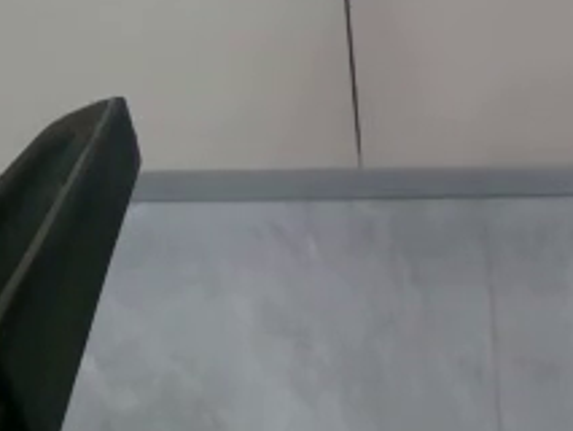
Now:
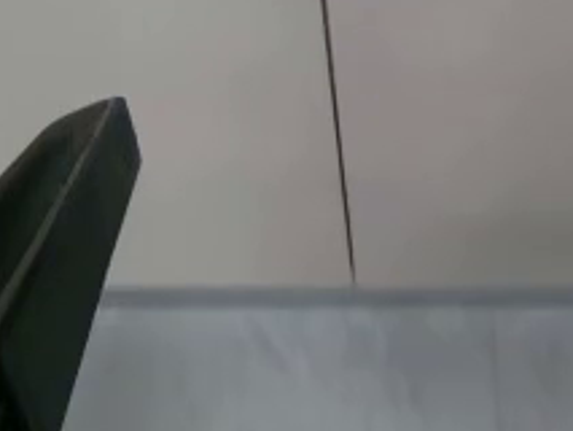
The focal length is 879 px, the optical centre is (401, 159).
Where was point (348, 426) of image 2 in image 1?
[355, 304]
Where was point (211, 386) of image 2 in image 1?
[230, 272]
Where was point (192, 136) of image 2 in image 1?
[221, 14]
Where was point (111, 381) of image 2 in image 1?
[140, 268]
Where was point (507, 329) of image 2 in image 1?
[498, 223]
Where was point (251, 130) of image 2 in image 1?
[272, 9]
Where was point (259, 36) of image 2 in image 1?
out of view
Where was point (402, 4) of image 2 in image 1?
out of view
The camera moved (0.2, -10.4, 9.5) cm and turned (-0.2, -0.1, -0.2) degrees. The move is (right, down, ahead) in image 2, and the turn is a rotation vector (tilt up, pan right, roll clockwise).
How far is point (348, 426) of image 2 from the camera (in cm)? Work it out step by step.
Same point in image 1: (355, 304)
Lens distortion: small
With the camera's turn undone = (355, 304) rotated by (0.2, 0.1, 0.2) degrees = (356, 301)
Parallax in y = 301 - 426 = -125 px
Pixels from centre = 301 - 159 = 142 px
Depth = (focal length * move down - pixels from centre * move ahead) / parallax = (879 * (-10.4) - 142 * 9.5) / (-125) = (-9141.6 - 1349) / (-125) = -10490.6 / (-125) = 83.9 cm
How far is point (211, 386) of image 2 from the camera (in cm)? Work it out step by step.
Same point in image 1: (230, 272)
Lens distortion: small
With the camera's turn undone = (230, 272) rotated by (0.2, 0.1, 0.2) degrees = (231, 268)
Parallax in y = 268 - 386 = -118 px
Pixels from centre = 268 - 159 = 109 px
Depth = (focal length * move down - pixels from centre * move ahead) / parallax = (879 * (-10.4) - 109 * 9.5) / (-118) = (-9141.6 - 1035.5) / (-118) = -10177.1 / (-118) = 86.2 cm
